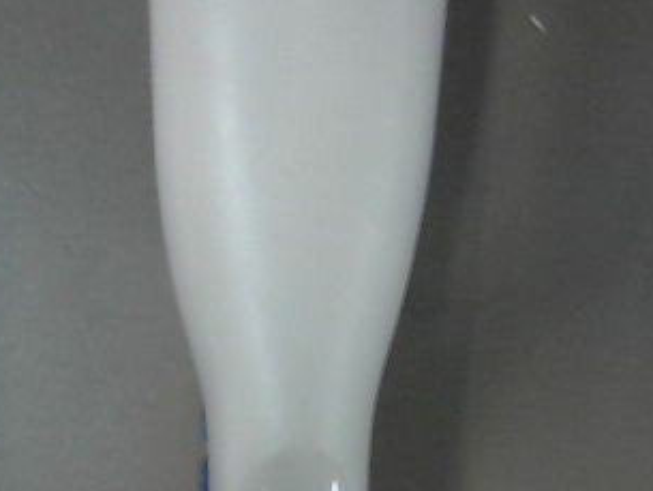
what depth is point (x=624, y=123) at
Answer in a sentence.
The camera's distance to point (x=624, y=123) comes out to 20.2 centimeters.
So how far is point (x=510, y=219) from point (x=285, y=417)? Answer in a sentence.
The segment joining point (x=510, y=219) and point (x=285, y=417) has a length of 8.3 centimeters.
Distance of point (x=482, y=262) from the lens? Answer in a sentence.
The range from the camera to point (x=482, y=262) is 20.3 centimeters.
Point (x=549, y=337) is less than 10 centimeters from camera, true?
no
